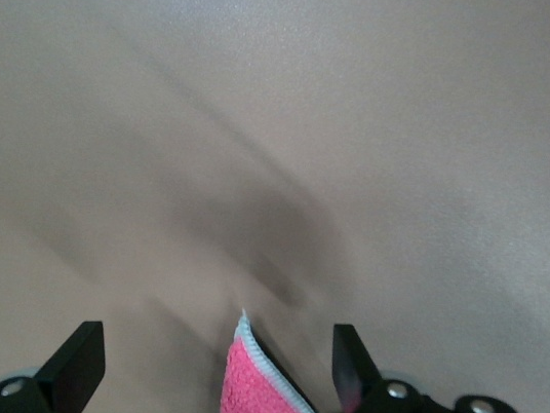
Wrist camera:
**Question:** Estimate the camera's range to the small bright pink towel seen at (262, 392). Answer in inches. Round it.
**Answer:** About 7 inches.

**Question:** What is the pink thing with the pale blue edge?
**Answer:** It looks like a cloth or small towel.

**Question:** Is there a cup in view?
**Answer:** No, there is no cup in view.

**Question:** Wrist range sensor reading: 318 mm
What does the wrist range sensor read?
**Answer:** 318 mm

**Question:** Looking at the gripper, is the small bright pink towel seen at (262, 392) off to its left or its right?
**Answer:** Right.

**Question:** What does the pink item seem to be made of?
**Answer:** Soft, fuzzy fabric

